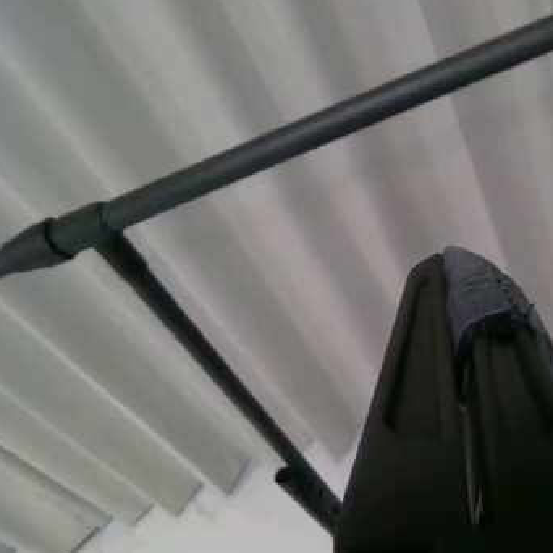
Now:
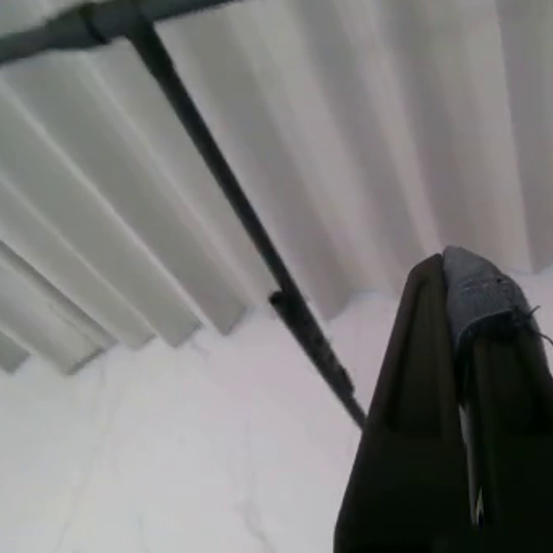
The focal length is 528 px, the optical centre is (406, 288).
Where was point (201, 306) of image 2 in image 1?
[199, 467]
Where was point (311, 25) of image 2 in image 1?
[280, 174]
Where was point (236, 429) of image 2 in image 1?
out of view
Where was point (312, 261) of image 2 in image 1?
[313, 399]
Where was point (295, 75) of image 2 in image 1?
[270, 222]
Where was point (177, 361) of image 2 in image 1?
[180, 529]
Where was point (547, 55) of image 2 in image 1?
[515, 165]
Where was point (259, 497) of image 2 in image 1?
out of view
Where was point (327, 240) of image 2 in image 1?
[325, 374]
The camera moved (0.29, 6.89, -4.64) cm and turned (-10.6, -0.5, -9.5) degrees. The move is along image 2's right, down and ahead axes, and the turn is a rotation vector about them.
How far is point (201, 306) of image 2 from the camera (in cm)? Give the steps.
Same point in image 1: (199, 467)
Lens distortion: small
With the camera's turn undone = (199, 467) rotated by (10.6, 0.5, 9.5) degrees = (194, 329)
Disparity in y = 329 − 306 = 23 px
Pixels from centre = 329 − 288 = 41 px
Depth = (focal length × move down − pixels from centre × move ahead) / disparity = (528 × 6.89 − 41 × (-4.64)) / 23 = (3637.92 − (-190.24)) / 23 = 3828.16 / 23 = 166.4 cm
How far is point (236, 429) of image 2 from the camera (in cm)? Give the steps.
Same point in image 1: out of view, so can't triangulate
Estimated depth ≈ 149.4 cm
